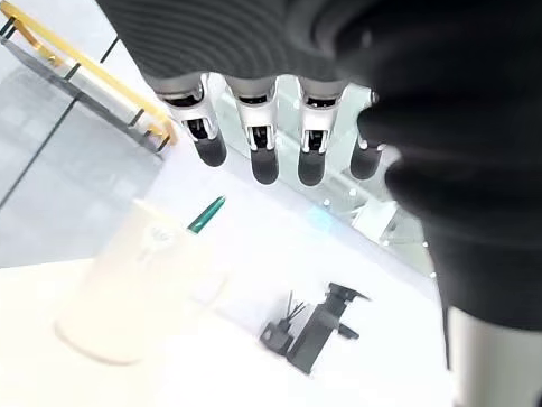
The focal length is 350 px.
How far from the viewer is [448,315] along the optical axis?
86mm

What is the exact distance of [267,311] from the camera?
2.263ft

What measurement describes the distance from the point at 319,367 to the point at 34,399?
0.572m

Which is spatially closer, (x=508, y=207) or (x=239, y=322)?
(x=508, y=207)

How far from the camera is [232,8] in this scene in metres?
0.069

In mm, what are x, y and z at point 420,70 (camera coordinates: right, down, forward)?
(24, -21, 57)

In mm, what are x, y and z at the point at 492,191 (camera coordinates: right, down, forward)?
(39, -2, 61)

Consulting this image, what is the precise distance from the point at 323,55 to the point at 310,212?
65.5 cm

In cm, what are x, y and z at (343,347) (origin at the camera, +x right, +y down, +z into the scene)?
(14.9, 29.9, 70.0)

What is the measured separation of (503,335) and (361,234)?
677 mm

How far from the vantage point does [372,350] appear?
2.321 ft

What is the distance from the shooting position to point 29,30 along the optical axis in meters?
0.627

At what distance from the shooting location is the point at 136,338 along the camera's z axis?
0.289 meters

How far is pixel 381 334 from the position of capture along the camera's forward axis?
0.714m

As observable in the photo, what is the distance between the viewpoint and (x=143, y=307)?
0.291 meters

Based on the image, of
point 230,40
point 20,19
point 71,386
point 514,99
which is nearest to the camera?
point 514,99

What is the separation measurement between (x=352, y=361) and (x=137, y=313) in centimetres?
55.0

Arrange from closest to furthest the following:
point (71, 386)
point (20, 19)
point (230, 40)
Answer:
point (230, 40) < point (71, 386) < point (20, 19)

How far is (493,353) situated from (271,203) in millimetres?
643

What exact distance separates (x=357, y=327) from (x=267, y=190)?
1.131 ft

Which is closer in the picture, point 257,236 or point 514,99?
point 514,99

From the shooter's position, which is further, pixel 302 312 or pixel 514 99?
pixel 302 312

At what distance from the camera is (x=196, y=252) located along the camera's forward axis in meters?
0.301
